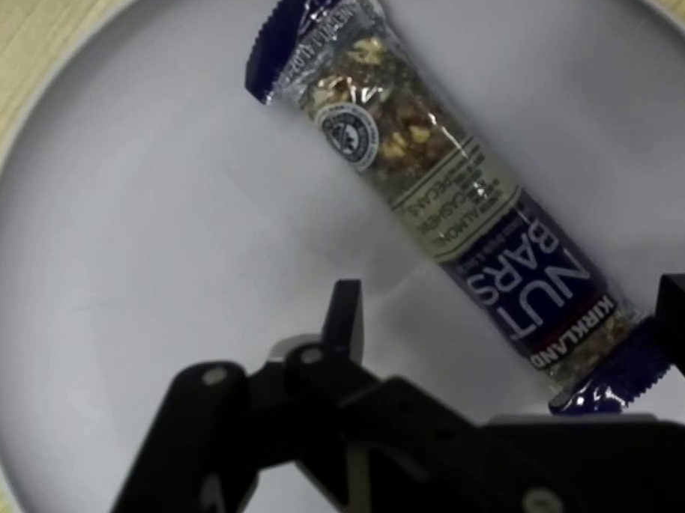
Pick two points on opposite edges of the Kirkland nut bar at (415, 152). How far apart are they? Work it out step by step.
Actual span ≈ 16.0 cm
Edges: (277, 6), (642, 391)
Span in pixels = √((642 - 277)² + (391 - 6)²) = 531 px
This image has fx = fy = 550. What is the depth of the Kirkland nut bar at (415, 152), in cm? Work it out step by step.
Distance = focal length × actual span / span in pixels = 550 × 16.0 / 531 = 16.6 cm
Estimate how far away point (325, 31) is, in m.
0.156
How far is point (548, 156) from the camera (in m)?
0.173
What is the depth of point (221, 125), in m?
0.174
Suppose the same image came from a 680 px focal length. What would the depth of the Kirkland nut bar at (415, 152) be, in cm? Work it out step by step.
Distance = focal length × actual span / span in pixels = 680 × 16.0 / 531 = 20.5 cm
